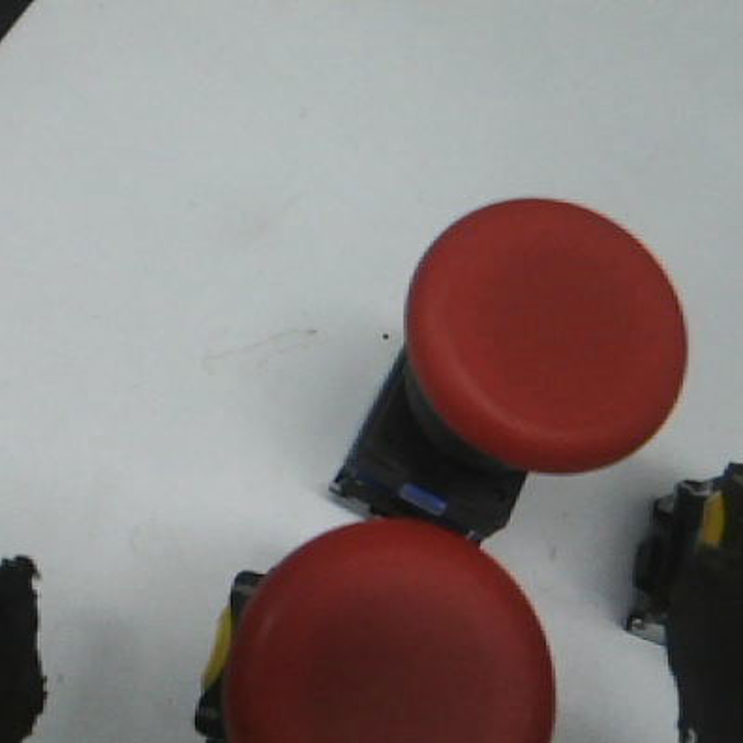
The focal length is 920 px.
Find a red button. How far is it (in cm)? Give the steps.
Pixel: (389, 680)
Opposite edges: (226, 695), (554, 695)
Apparent size = 554 - 226 = 328 px
True size: about 3.8 cm
Distance = focal length * true size / apparent size = 920 * 3.8 / 328 = 10.7 cm
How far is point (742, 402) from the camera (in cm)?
20.8
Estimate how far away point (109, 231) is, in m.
0.196
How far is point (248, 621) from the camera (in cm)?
10.7
